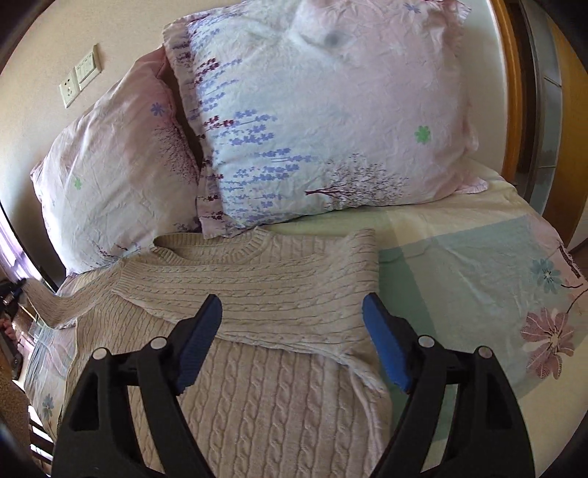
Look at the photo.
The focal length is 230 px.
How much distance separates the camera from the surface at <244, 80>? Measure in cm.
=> 23.0 centimetres
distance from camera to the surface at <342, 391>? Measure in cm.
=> 15.1 centimetres
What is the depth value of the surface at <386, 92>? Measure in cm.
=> 20.3 centimetres
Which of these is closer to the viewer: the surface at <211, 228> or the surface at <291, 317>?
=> the surface at <291, 317>
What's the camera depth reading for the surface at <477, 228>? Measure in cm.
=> 23.5 centimetres
